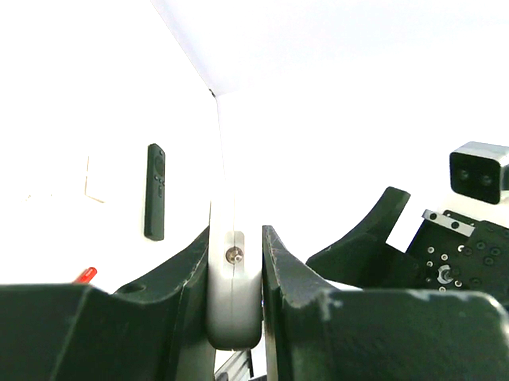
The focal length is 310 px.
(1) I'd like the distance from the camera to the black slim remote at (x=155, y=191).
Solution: 46.1 cm.
